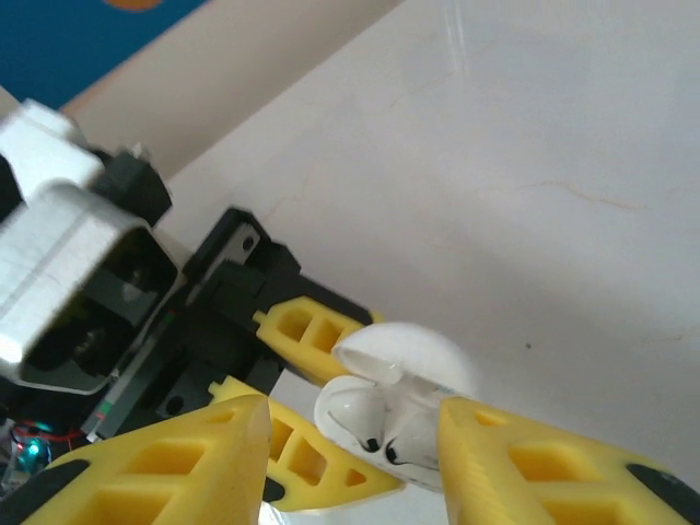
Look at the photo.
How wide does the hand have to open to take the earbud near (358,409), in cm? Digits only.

1.4

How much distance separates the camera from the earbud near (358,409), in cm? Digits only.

12.2

